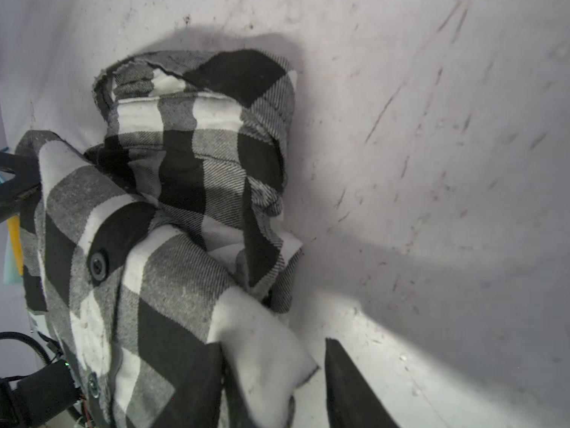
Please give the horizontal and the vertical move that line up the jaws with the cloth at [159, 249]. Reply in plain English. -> Approximately 0.047 m left and 0.024 m up.
